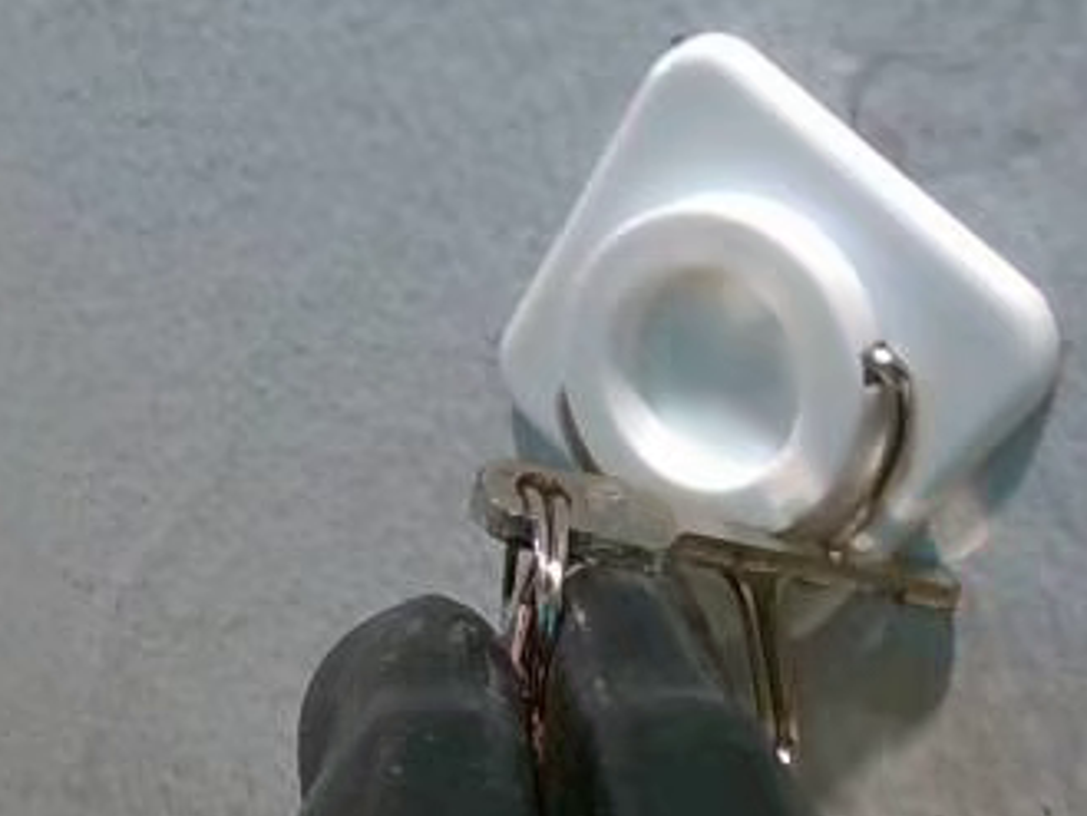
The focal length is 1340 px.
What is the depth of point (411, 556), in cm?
16.3
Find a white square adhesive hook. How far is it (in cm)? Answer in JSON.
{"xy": [758, 325], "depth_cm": 11.5}
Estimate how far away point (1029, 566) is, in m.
0.112
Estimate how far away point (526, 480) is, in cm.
12.0
